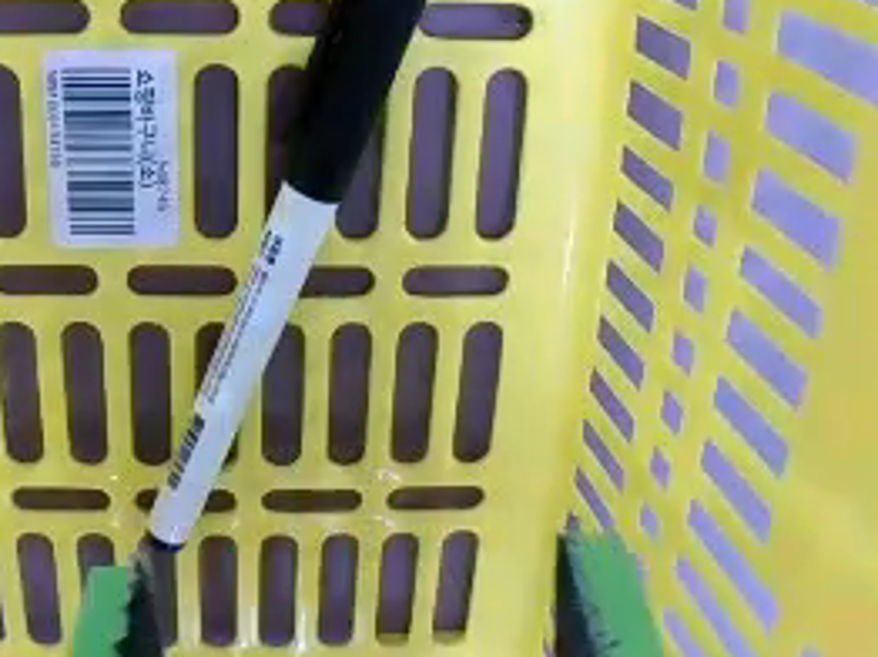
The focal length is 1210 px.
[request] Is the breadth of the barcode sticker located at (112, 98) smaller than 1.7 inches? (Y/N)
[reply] Y
